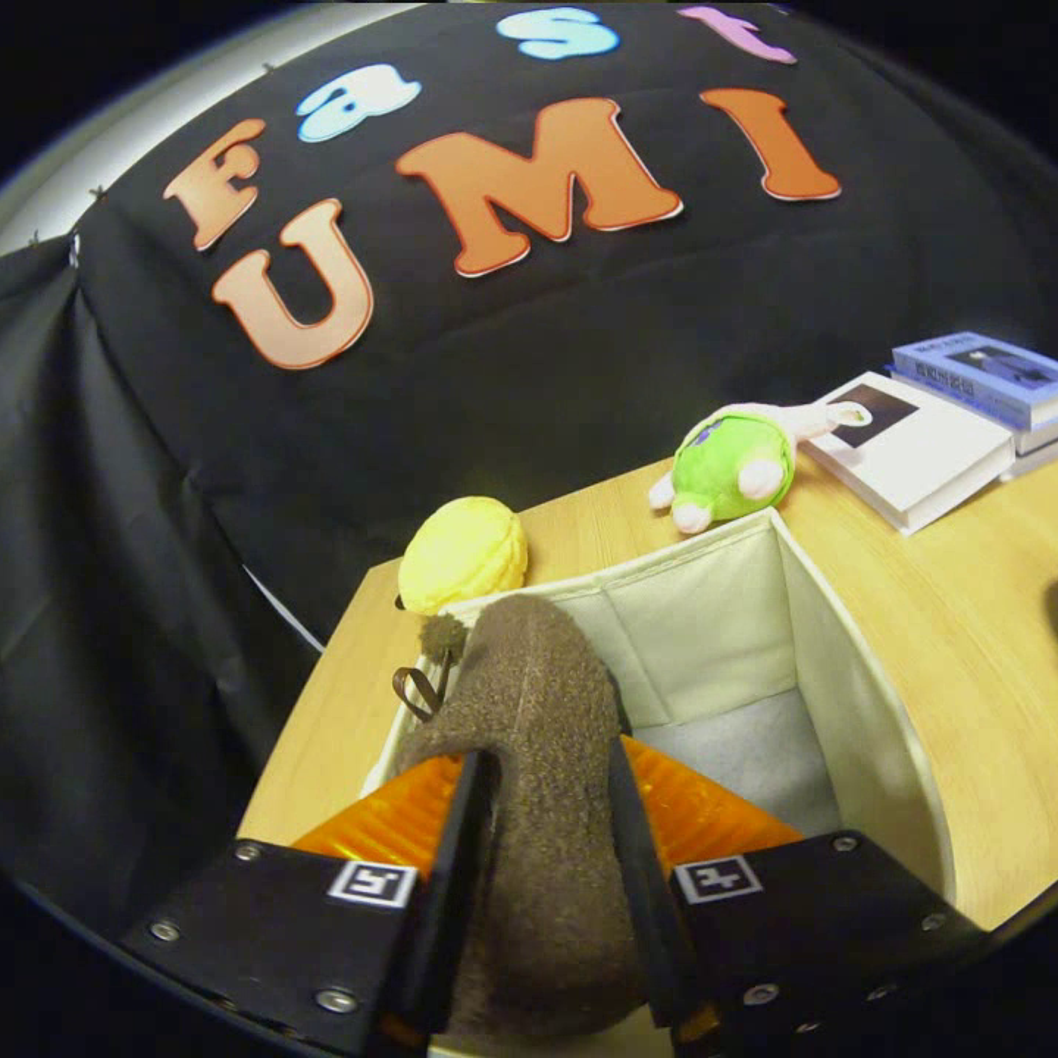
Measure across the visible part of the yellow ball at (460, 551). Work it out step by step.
Actual size ≈ 15.0 cm
Endpoints: (399, 570), (524, 532)
Apparent size = √((524 - 399)² + (570 - 532)²) = 131 px
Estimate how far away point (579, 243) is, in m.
0.542
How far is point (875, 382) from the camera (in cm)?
47.8
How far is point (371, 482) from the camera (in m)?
0.799
